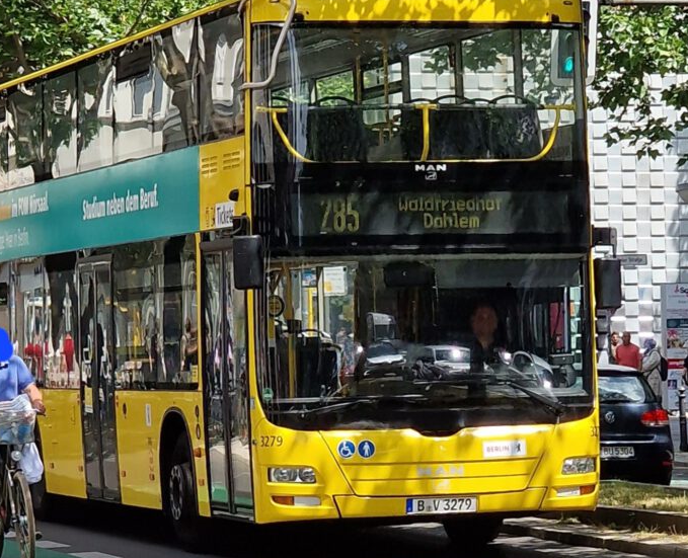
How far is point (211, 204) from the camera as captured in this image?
16.3m

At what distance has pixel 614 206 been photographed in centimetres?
4928

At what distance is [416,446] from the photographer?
15541 mm

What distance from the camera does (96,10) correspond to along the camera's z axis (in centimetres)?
2994

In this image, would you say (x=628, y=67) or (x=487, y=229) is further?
(x=628, y=67)

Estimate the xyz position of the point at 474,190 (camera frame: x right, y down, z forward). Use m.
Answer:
(0.92, -0.62, 15.70)

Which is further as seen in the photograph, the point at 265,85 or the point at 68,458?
the point at 68,458

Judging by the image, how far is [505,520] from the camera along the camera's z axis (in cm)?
1960

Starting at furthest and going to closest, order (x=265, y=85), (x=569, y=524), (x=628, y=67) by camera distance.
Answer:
(x=628, y=67) > (x=569, y=524) > (x=265, y=85)

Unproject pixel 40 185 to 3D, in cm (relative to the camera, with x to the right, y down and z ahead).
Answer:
(-279, -85, 2039)

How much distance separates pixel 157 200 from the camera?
1751cm

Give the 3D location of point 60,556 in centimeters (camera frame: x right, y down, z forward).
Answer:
(-217, 213, 1708)

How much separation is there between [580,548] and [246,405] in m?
3.40

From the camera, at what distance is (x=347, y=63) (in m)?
15.6

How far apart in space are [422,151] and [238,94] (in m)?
1.36

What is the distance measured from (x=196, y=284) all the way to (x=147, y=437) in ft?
5.58

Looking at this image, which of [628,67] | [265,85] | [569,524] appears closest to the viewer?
[265,85]

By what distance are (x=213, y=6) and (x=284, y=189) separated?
1940 millimetres

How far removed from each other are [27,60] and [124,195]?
13801 mm

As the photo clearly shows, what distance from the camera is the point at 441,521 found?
52.7 feet

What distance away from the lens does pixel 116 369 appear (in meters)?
18.5

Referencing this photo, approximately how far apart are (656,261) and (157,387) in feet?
108
